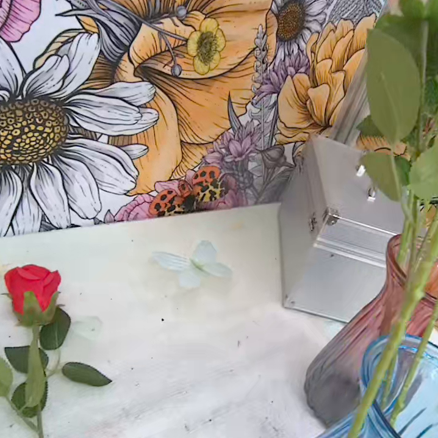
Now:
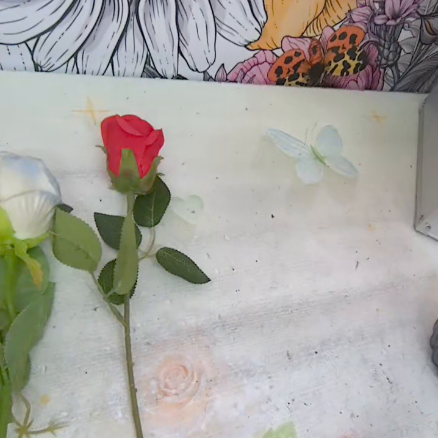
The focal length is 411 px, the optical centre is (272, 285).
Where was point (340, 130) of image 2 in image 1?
[213, 242]
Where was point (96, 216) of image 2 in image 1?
[6, 350]
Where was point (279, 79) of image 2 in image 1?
[159, 212]
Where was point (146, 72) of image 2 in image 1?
[43, 227]
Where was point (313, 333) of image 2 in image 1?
[206, 405]
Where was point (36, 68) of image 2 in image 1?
out of view
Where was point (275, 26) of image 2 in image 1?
[146, 176]
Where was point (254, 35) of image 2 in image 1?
[130, 185]
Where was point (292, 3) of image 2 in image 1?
[156, 160]
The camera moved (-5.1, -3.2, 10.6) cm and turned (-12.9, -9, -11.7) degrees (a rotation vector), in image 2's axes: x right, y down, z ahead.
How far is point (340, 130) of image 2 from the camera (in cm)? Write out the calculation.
Match in image 1: (213, 242)
Lens distortion: small, but non-square pixels can throw off triangulation
Depth by eye ≈ 54.4 cm
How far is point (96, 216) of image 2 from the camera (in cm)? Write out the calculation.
Match in image 1: (6, 350)
Lens distortion: small, but non-square pixels can throw off triangulation
Depth by eye ≈ 35.9 cm
